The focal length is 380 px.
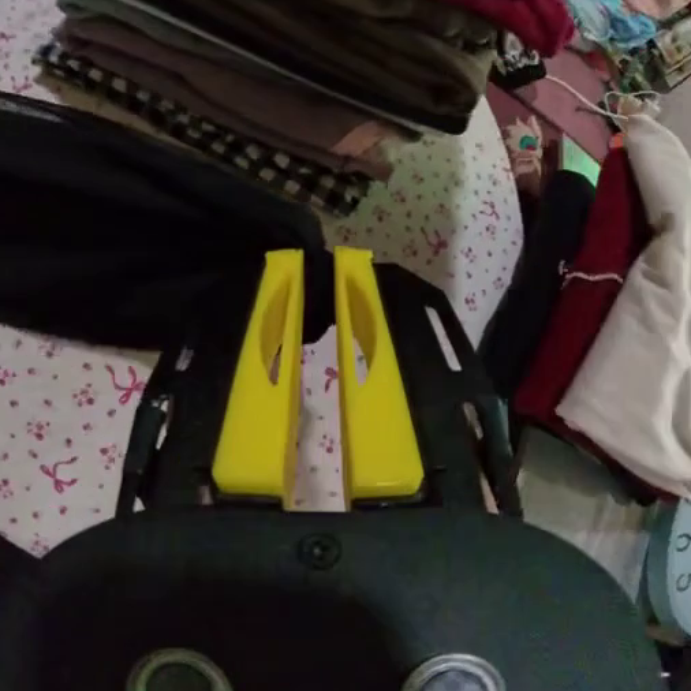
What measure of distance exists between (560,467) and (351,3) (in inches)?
19.36

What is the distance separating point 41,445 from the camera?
25.8 centimetres

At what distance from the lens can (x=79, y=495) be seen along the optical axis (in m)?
0.267

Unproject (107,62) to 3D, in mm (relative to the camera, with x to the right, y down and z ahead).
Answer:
(-228, -257, 249)

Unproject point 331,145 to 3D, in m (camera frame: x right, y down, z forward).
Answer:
(-0.011, -0.172, 0.300)

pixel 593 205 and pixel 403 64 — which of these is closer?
pixel 403 64

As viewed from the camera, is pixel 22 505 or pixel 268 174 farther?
pixel 268 174

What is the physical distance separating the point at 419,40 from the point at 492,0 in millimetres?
57

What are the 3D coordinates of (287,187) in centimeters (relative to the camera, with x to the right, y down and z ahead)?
(-5.8, -15.7, 35.7)

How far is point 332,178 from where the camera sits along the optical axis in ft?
1.177

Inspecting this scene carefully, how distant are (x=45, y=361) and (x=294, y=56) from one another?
0.318 m

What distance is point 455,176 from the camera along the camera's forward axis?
1.499 ft

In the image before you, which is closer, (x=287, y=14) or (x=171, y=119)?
(x=287, y=14)

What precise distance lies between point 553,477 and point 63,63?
693 millimetres

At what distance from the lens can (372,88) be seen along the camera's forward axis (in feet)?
0.770

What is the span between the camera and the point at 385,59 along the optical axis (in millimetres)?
210

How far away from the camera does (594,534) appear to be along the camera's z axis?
0.423 meters

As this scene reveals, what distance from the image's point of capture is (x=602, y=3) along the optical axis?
2.540ft

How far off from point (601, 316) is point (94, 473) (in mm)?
435

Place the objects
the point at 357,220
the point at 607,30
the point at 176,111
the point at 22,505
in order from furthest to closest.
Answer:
the point at 607,30, the point at 357,220, the point at 176,111, the point at 22,505

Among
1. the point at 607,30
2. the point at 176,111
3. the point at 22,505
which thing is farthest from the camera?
the point at 607,30

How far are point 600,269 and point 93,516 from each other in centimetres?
48.3

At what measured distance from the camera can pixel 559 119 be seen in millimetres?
724
